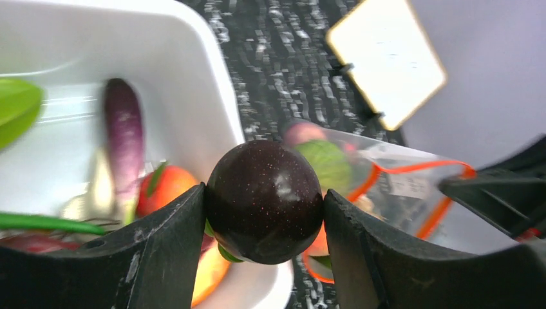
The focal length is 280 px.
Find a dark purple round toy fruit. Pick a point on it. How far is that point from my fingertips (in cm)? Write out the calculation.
Where the fingertips would meet: pixel (264, 192), depth ~ 14.9 cm
Dark purple round toy fruit: pixel (264, 201), depth ~ 11.9 cm
Ahead = object depth - fingertip depth = 11.9 - 14.9 = -3.0 cm
Right of the fingertips ~ 0.0 cm
Down from the fingertips ~ 0.0 cm
Distance = sqrt(ahead**2 + right**2 + down**2) = sqrt((-3.0)**2 + 0.0**2 + 0.0**2) = 3.0 cm
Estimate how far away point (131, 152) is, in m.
0.305
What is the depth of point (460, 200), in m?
0.280
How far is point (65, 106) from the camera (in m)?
0.308
